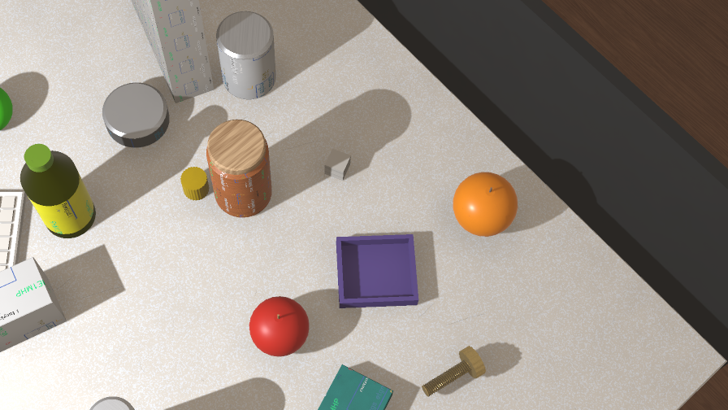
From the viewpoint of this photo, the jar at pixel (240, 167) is 1.18 meters away.
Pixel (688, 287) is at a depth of 1.32 meters.
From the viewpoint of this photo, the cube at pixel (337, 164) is 1.31 meters away.
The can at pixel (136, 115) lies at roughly 1.32 meters from the camera.
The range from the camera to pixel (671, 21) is 2.34 meters.
